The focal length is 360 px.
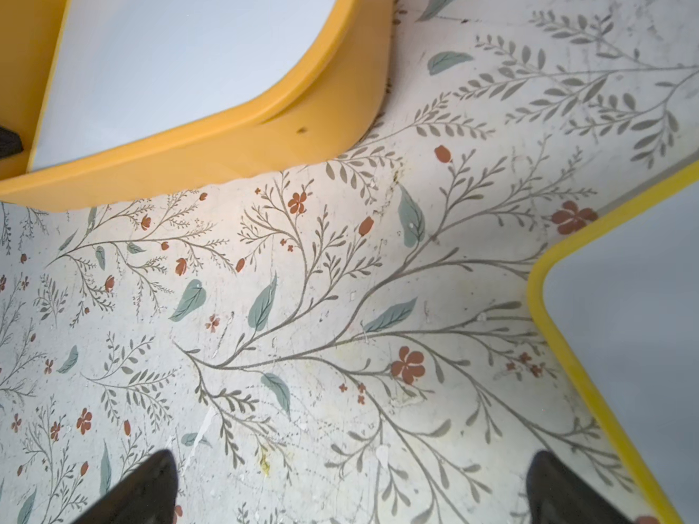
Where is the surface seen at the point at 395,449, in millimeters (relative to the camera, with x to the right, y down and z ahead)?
(20, 78, 157)

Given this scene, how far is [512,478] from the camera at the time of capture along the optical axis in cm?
13.5

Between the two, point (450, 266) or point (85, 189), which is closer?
point (450, 266)

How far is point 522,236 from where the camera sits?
15.2 cm

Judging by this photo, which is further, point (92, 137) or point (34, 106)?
point (34, 106)

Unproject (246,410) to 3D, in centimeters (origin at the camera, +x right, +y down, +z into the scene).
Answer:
(-5.7, 7.7, 19.6)

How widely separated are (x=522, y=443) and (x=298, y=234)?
0.473ft

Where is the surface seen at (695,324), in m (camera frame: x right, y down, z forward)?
(0.121, 0.021, 0.122)

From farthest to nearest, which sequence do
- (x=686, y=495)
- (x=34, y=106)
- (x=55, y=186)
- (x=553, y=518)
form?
(x=34, y=106) → (x=55, y=186) → (x=686, y=495) → (x=553, y=518)

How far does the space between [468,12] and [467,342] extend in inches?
6.19

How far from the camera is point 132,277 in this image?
26.3cm

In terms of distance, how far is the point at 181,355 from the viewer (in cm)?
22.6

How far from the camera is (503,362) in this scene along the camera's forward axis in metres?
0.145

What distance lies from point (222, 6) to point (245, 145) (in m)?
0.109

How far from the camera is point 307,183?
0.210m

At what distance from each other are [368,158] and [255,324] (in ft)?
0.357

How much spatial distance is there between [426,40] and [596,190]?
0.376 feet

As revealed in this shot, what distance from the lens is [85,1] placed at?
0.304m

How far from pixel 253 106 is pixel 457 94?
101mm

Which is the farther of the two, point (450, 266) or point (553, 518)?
point (450, 266)

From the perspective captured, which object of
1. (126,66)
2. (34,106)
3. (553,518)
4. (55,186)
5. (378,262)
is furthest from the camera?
(34,106)

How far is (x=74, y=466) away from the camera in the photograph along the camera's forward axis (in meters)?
0.249

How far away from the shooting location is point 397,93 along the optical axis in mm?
195
